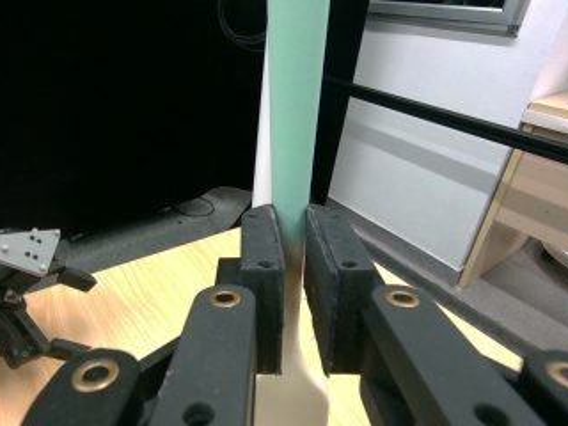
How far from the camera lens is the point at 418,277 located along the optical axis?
162.7 cm

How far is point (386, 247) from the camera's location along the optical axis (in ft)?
5.846

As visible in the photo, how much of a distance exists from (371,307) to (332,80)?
4.297ft

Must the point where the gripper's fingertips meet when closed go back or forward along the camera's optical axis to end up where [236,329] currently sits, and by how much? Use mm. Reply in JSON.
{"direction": "back", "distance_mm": 52}

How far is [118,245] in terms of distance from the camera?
1557 millimetres

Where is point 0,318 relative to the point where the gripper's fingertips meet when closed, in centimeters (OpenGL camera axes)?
(-26.1, -9.1, -22.2)

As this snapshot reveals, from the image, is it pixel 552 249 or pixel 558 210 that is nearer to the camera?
pixel 558 210

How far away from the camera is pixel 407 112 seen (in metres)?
1.203

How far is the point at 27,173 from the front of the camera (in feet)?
4.033

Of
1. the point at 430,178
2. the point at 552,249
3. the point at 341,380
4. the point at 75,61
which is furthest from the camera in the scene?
the point at 552,249

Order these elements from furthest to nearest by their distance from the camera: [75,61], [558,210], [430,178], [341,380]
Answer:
[430,178], [558,210], [75,61], [341,380]

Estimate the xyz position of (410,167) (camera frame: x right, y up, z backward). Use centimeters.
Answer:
(50.8, 18.2, -159.3)

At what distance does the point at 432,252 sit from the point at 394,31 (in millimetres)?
890

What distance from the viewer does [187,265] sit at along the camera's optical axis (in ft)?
1.918

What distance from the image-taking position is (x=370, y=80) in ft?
5.382

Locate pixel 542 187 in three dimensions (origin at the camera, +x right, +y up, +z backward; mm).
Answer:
(831, 83, -1301)

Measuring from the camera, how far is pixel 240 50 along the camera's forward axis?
1546 mm

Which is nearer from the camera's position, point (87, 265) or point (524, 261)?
point (87, 265)

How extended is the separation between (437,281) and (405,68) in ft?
2.805

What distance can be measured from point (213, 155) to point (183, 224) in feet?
1.134

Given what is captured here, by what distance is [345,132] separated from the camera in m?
1.791

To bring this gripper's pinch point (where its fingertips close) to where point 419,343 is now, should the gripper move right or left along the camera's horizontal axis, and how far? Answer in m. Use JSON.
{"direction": "right", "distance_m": 0.019}

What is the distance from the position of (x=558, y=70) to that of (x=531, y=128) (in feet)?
0.692

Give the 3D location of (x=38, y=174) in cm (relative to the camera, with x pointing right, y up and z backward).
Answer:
(-83.9, 13.0, -125.3)

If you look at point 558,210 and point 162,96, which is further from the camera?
point 162,96

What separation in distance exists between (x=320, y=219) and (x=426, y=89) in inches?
60.62

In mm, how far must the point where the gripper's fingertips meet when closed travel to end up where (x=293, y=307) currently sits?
23
